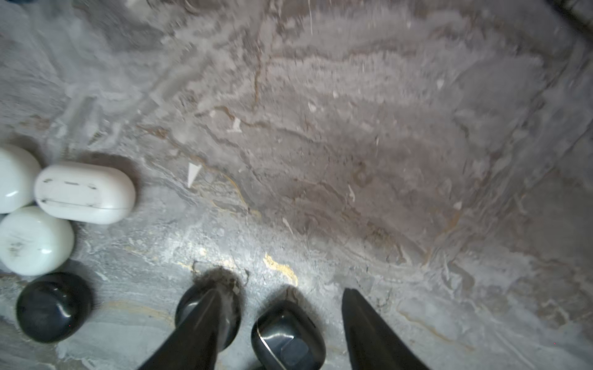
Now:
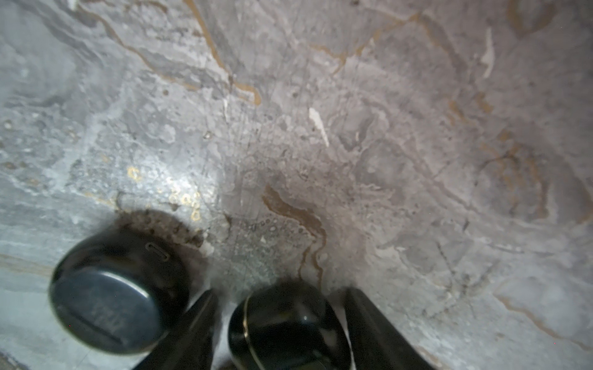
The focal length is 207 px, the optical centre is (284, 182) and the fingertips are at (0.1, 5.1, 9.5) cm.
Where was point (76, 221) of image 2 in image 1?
[170, 278]
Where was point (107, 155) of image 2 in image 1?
[192, 243]
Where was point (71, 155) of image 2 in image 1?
[175, 244]
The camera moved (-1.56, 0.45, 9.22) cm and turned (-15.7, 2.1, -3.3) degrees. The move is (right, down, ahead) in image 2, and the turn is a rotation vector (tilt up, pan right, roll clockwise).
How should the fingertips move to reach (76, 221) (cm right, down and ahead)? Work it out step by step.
Same point in image 1: (170, 278)
Lens distortion: small
Corrected for the turn = (170, 278) rotated by (15.7, -2.1, 3.3) degrees = (166, 210)
Disparity in x = 166 - 76 = 90 px
Pixels from centre = 166 - 284 = -118 px
Depth = (focal length * move right - pixels from centre * move ahead) / disparity = (207 * (-1.56) - (-118) * 9.22) / 90 = (-322.92 - (-1087.96)) / 90 = 765.04 / 90 = 8.5 cm
Right of the camera = (x - centre x) * depth / focal length = (76 - 284) * 8.5 / 207 = -8.5 cm
Down from the camera = (y - centre y) * depth / focal length = (221 - 182) * 8.5 / 207 = 1.6 cm
Offset = (right, down, depth) - fingertips = (-8.5, 1.6, 8.5) - (0.1, 5.1, 9.5) = (-8.6, -3.5, -1.0) cm
Between the fingers? no
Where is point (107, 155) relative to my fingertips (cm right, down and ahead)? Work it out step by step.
Same point in image 1: (192, 243)
Lens distortion: small
Corrected for the turn = (192, 243) rotated by (15.7, -2.1, 3.3) degrees = (185, 180)
Disparity in x = 185 - 107 = 78 px
Pixels from centre = 185 - 284 = -99 px
Depth = (focal length * move right - pixels from centre * move ahead) / disparity = (207 * (-1.56) - (-99) * 9.22) / 78 = (-322.92 - (-912.78)) / 78 = 589.86 / 78 = 7.6 cm
Right of the camera = (x - centre x) * depth / focal length = (107 - 284) * 7.6 / 207 = -6.5 cm
Down from the camera = (y - centre y) * depth / focal length = (155 - 182) * 7.6 / 207 = -1.0 cm
Offset = (right, down, depth) - fingertips = (-6.5, -1.0, 7.6) - (0.1, 5.1, 9.5) = (-6.6, -6.1, -1.9) cm
Between the fingers? no
